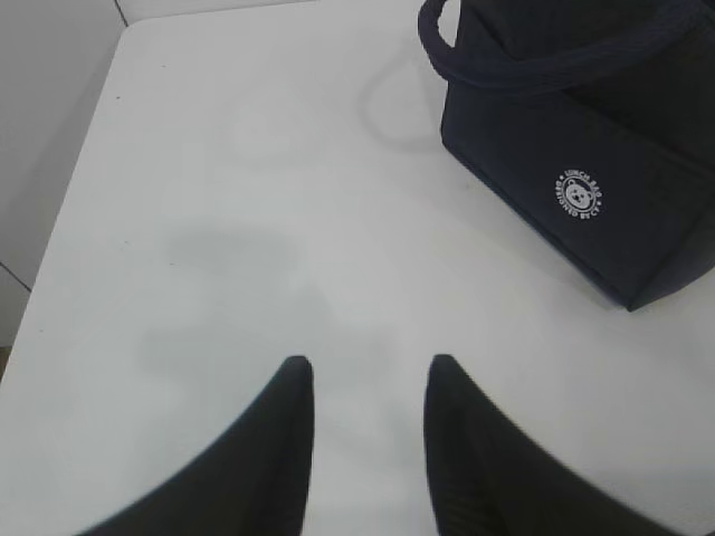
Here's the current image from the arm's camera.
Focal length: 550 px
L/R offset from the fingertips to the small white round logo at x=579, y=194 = Right: 5.4 inches.
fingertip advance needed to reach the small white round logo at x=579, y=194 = 9.6 inches.
